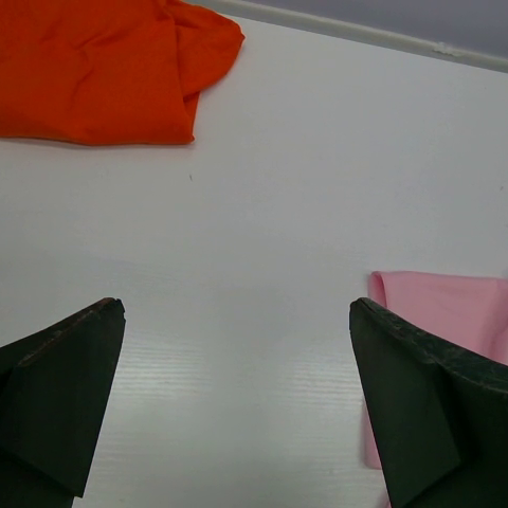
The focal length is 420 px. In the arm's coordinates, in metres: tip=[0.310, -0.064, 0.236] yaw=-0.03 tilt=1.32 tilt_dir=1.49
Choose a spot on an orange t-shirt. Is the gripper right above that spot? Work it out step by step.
Orange t-shirt: at (77, 71)
Spot straight below the gripper: (202, 387)
Offset right in the image ≈ -0.138 m
Offset up in the image ≈ 0.293 m
Image right, in the arm's axes = (cos(yaw), sin(yaw)) = (cos(-0.03), sin(-0.03)) = (1.000, -0.030)
Image up, in the arm's axes = (-sin(yaw), cos(yaw)) = (0.030, 1.000)
Move = offset right · image right + offset up · image up = -0.138 · (1.000, -0.030) + 0.293 · (0.030, 1.000) = (-0.129, 0.297) m
Target = tip + move = (0.310, -0.064) + (-0.129, 0.297) = (0.181, 0.233) m
Distance to move = √((-0.129)² + 0.297²) = 0.324 m
Lined up (within 0.02 m)? 0.324 ≥ 0.02, so no
